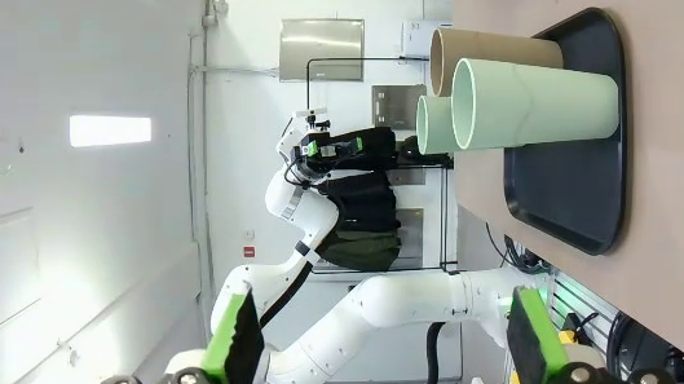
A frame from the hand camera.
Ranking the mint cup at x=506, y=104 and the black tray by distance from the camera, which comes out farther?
The black tray
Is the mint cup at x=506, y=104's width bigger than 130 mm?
Nope
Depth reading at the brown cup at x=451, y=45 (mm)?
520 mm
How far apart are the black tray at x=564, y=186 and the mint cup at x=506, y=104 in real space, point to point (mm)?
210 mm
